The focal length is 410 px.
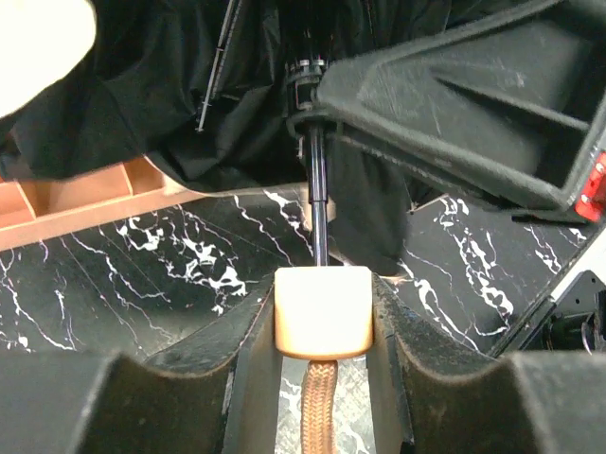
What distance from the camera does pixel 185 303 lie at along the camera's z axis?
1.313 feet

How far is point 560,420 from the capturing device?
0.029m

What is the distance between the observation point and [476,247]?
0.473 m

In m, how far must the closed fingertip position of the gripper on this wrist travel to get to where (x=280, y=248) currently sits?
0.286

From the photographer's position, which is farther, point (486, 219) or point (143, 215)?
point (486, 219)

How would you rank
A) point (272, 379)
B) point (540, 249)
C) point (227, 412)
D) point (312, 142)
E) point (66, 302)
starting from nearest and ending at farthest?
point (227, 412) < point (272, 379) < point (312, 142) < point (66, 302) < point (540, 249)

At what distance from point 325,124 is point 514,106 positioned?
0.195ft

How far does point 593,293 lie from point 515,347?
133 mm

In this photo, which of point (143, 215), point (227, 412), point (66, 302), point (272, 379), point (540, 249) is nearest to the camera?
point (227, 412)

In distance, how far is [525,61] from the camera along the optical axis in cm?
12.5

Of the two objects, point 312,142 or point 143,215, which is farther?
point 143,215

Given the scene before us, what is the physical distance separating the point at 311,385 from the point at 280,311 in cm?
2.3

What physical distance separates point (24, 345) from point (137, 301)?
0.316 ft

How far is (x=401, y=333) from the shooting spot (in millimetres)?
88

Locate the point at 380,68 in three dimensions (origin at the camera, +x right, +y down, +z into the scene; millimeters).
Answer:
(24, -49, 125)

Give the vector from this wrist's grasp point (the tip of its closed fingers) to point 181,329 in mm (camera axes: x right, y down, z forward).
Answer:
(-121, 77, 242)

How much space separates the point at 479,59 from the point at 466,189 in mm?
47

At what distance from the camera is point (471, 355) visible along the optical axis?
7.5 cm

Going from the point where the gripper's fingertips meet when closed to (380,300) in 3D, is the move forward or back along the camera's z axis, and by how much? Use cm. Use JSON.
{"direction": "back", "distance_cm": 3.7}

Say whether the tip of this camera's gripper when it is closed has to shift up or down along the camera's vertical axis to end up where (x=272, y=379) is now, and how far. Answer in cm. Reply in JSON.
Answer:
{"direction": "down", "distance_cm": 2.2}

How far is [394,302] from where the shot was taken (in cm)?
11.0

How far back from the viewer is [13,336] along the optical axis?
0.368 metres

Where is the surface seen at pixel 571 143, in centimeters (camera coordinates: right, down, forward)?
(8.0, -2.5, 11.6)

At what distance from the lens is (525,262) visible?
0.477 m

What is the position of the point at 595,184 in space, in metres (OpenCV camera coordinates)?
(0.085, -0.012, 0.113)

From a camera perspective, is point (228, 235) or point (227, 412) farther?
point (228, 235)

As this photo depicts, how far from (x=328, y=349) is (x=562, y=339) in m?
0.421
